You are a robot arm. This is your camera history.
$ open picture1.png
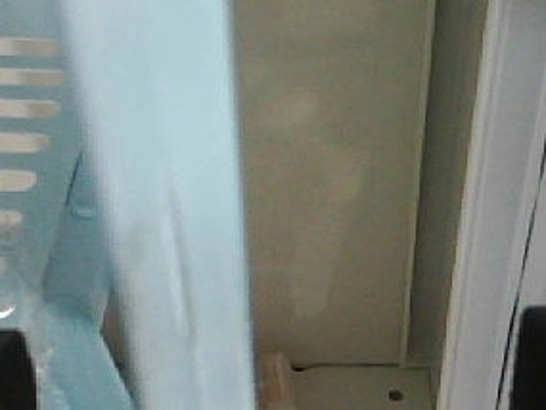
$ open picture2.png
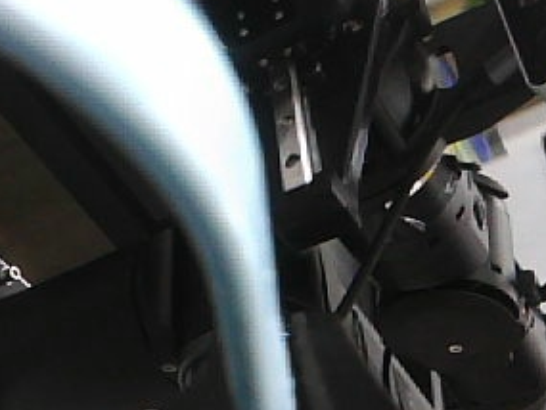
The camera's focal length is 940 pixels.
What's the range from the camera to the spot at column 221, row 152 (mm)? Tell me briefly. Around 74 mm.
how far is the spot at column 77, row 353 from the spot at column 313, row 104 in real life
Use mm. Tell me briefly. Around 203 mm.
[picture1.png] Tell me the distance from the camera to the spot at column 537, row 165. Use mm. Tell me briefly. Roughly 352 mm.
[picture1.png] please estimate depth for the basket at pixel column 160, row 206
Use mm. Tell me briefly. Roughly 80 mm from the viewpoint.
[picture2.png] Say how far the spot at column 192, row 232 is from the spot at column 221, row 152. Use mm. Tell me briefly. Estimated: 7 mm.
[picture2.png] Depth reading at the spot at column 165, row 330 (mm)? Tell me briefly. I'd say 389 mm.
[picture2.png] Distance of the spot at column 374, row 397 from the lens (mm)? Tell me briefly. 93 mm, roughly.
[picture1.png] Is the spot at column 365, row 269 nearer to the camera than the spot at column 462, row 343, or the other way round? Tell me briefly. It's the spot at column 462, row 343.
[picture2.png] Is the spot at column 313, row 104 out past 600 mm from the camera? No
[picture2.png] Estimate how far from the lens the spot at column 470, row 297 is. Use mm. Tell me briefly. That's 381 mm.
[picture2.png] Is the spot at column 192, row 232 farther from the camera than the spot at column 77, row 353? No
